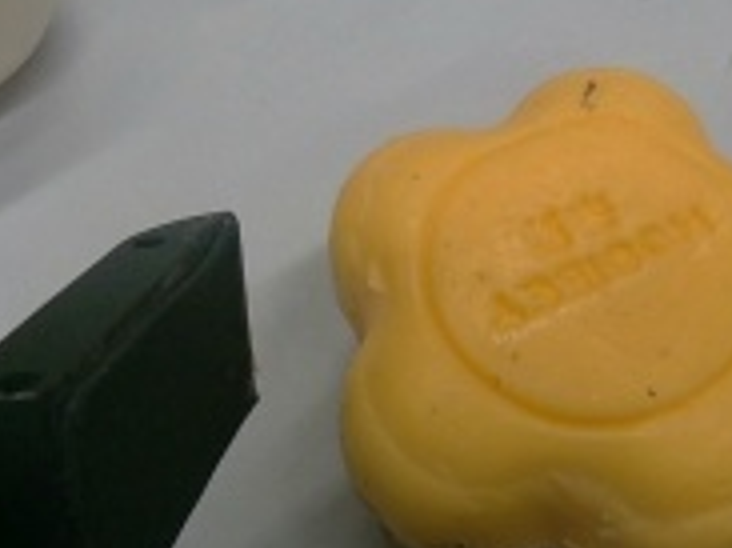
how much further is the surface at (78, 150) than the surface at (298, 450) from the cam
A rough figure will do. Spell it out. three centimetres
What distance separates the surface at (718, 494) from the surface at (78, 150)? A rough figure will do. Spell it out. fourteen centimetres
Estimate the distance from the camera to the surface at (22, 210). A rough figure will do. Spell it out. seventeen centimetres
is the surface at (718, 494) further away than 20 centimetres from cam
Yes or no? no
